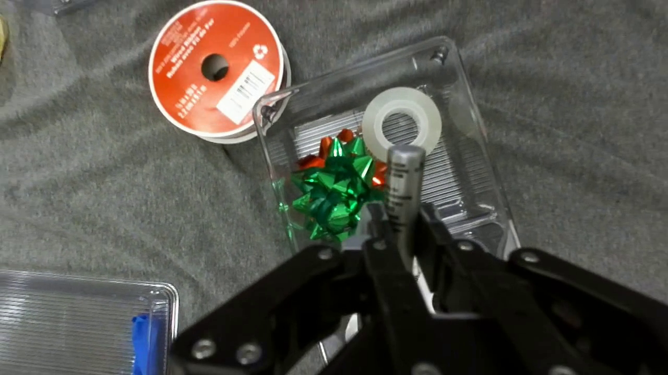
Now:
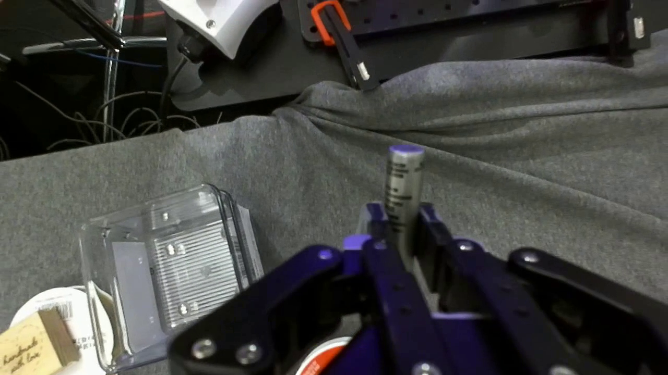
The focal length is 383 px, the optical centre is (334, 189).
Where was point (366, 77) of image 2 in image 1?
out of view
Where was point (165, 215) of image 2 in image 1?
out of view
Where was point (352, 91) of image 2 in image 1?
out of view
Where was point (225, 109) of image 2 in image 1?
out of view
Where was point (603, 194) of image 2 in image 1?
out of view
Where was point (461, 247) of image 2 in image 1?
on the gripper
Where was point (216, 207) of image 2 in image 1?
out of view
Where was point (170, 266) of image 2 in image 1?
out of view
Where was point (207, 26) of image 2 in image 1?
out of view
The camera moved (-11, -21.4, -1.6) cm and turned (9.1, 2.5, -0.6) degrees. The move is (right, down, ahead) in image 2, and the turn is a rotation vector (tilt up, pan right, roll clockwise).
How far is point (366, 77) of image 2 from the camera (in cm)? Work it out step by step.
Match in image 1: out of view, so can't triangulate
Estimated depth ≈ 32.0 cm
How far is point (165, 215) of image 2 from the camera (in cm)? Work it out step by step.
Match in image 1: out of view, so can't triangulate
Estimated depth ≈ 28.6 cm
